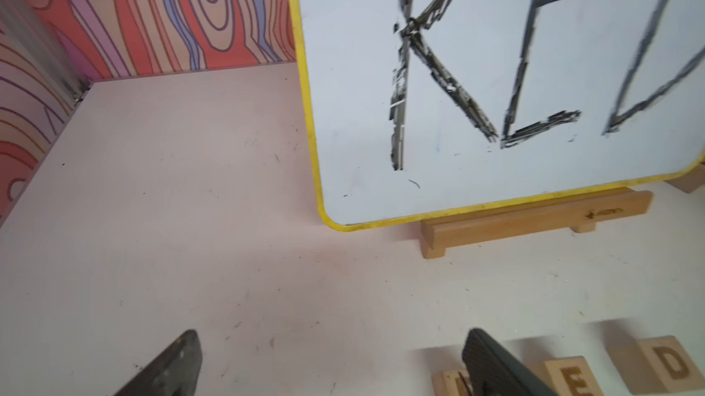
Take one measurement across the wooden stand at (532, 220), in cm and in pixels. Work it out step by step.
Actual span: about 19.8 cm
Edge pixels: (420, 240), (651, 201)
Apparent span = sqrt((651 - 420)^2 + (240 - 201)^2) = 234 px
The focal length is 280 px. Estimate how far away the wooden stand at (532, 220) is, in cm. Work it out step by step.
Depth = focal length * actual span / apparent span = 280 * 19.8 / 234 = 23.7 cm
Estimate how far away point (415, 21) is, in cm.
17.6
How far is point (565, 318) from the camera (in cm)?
23.8
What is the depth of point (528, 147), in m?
0.22
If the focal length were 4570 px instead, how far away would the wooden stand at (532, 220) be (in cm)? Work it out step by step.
Depth = focal length * actual span / apparent span = 4570 * 19.8 / 234 = 386.7 cm
